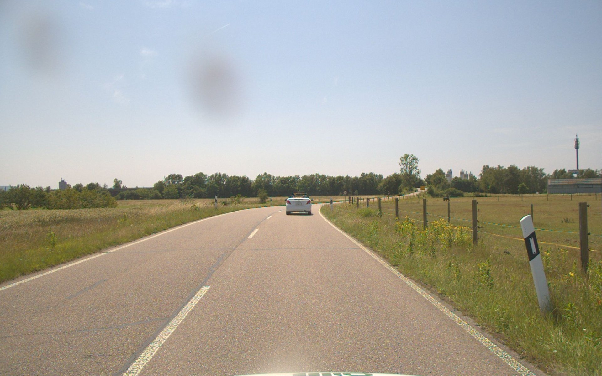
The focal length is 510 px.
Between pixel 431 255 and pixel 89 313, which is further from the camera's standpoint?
pixel 431 255

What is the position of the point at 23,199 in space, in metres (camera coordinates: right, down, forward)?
(-35.82, 1.75, 64.26)

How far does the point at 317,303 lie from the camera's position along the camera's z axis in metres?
6.80

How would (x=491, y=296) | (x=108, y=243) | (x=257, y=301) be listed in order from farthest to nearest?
(x=108, y=243) > (x=257, y=301) > (x=491, y=296)

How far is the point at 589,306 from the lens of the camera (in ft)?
17.7

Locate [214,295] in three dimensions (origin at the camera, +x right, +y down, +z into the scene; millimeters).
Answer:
(-1309, 1513, 7290)

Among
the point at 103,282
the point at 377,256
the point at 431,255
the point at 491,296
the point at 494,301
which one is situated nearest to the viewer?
the point at 494,301

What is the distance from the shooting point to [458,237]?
13.6 m

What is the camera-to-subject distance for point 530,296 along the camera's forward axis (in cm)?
594

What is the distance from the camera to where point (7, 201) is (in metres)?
65.1

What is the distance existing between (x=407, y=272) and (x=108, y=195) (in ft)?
212

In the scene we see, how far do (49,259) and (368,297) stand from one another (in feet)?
22.0

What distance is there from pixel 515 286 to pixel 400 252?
11.4 feet

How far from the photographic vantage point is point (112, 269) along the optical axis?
999 centimetres

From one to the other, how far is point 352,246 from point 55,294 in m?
7.98

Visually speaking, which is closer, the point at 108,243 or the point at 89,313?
the point at 89,313

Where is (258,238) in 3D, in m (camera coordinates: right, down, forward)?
(-1.50, 1.61, 16.08)

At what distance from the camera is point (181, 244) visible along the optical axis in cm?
1442

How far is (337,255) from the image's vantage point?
38.9 feet

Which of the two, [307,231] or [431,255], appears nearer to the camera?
[431,255]

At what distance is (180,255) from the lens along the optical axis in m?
11.9

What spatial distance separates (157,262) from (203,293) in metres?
3.68

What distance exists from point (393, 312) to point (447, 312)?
692 mm
